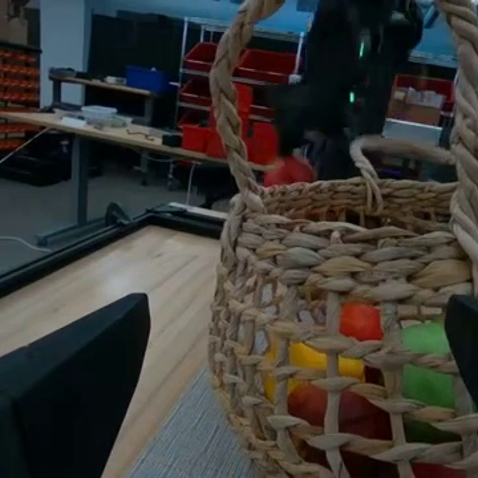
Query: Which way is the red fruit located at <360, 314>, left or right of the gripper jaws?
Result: Right.
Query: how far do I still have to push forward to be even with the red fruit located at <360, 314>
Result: 42 mm.
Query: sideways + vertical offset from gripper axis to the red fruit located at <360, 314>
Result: 24 mm to the right / 22 mm down.
